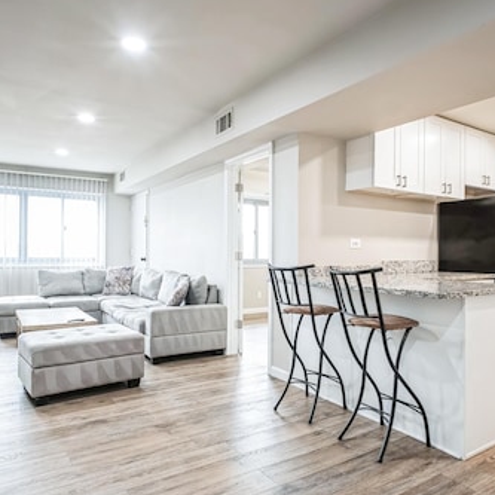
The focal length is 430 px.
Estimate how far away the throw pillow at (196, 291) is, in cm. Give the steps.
Opposite edges: (197, 275), (197, 304)
True size ≈ 32.8 cm
Apparent size = 304 - 275 = 29 px
Depth = focal length * true size / apparent size = 430 * 32.8 / 29 = 486.3 cm
